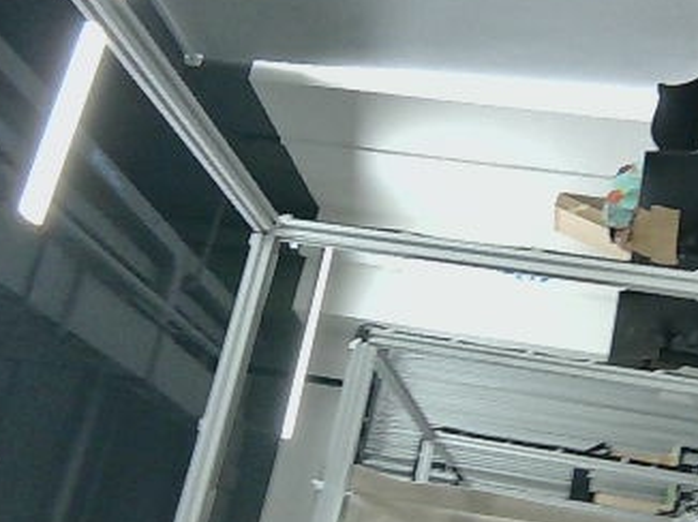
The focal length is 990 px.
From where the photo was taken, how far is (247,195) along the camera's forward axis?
143.0 centimetres

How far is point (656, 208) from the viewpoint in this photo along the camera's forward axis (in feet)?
7.225

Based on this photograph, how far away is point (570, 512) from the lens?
1.894 metres

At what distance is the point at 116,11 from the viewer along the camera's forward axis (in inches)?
39.95
